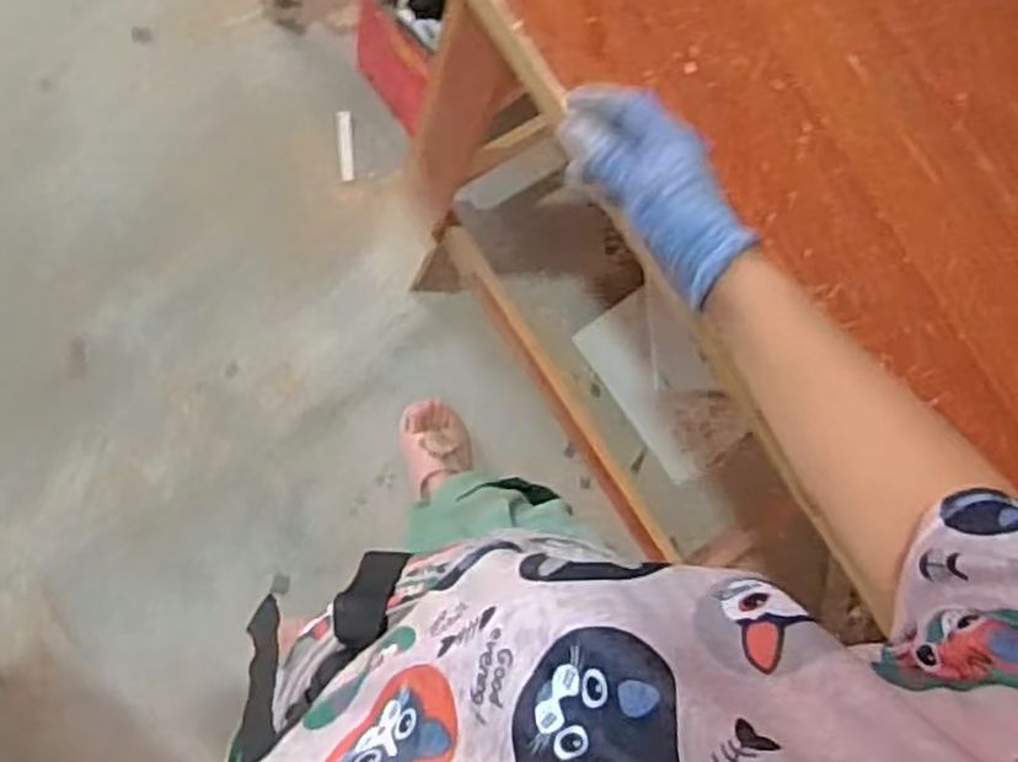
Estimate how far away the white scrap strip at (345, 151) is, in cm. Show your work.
Edges: (344, 110), (347, 182)
Actual size ≈ 10.7 cm
Size in the image = √((347 − 344)² + (182 − 110)²) = 72 px
Focal length ≈ 870 px
Distance = focal length × actual size ÷ size in the image = 870 × 10.7 ÷ 72 = 129.3 cm
